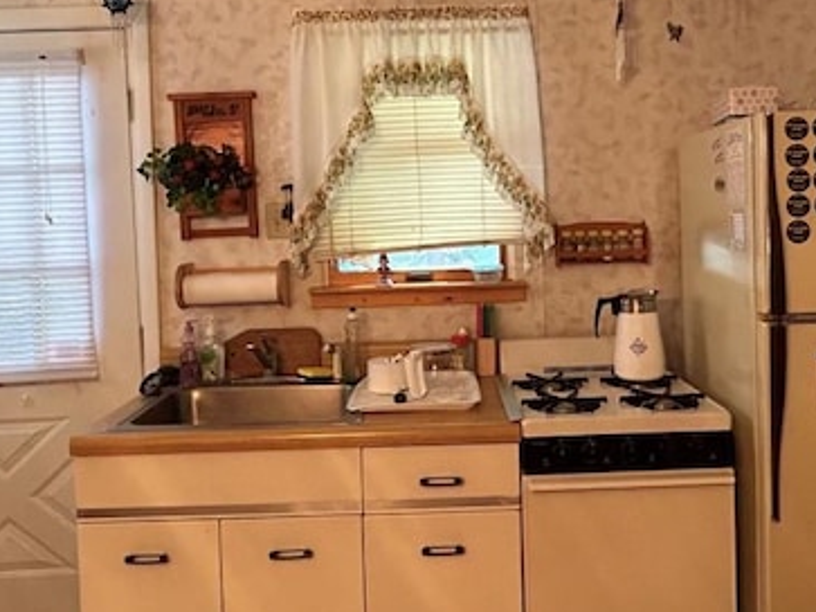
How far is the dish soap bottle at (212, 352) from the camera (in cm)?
279.5
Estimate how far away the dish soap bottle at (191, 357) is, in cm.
276.8
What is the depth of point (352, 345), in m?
2.836
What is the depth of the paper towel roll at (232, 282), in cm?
279.7
